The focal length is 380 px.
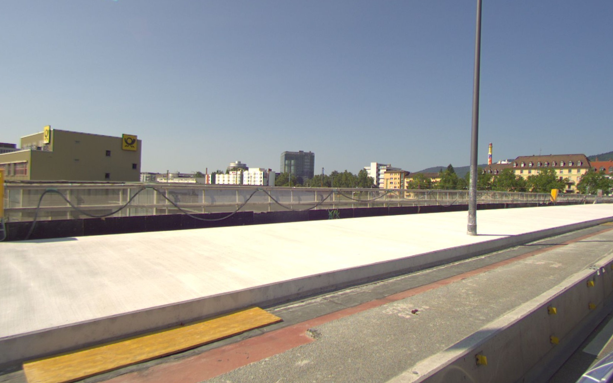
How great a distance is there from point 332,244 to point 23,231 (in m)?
6.72

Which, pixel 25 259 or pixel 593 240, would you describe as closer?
pixel 25 259

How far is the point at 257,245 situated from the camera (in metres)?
7.89

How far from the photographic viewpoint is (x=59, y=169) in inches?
3036

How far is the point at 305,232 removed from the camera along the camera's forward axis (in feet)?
33.2

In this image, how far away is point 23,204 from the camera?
8.06 metres

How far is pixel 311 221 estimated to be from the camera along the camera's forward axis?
1277cm

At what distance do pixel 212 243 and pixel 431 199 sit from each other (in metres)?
14.8

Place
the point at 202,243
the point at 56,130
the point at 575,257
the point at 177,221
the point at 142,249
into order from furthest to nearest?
the point at 56,130 > the point at 177,221 > the point at 575,257 > the point at 202,243 > the point at 142,249

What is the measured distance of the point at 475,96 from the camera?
438 inches

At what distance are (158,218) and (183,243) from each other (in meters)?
2.73

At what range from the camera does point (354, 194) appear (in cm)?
1630

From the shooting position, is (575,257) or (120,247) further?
(575,257)

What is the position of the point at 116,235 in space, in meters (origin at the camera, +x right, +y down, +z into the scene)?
(-4.26, 0.96, 8.42)

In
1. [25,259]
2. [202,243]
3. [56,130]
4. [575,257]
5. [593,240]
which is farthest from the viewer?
[56,130]

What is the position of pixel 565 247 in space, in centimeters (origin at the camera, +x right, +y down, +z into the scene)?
(673, 139, 1041)

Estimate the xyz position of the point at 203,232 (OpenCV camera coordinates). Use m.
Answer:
(-2.58, 0.98, 9.57)

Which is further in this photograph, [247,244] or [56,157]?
[56,157]

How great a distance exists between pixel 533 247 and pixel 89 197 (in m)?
11.5

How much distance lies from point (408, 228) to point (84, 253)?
28.7 feet

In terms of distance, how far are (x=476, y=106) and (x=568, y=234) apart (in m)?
6.63

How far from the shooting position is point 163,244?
7683mm

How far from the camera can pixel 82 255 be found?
6375 millimetres
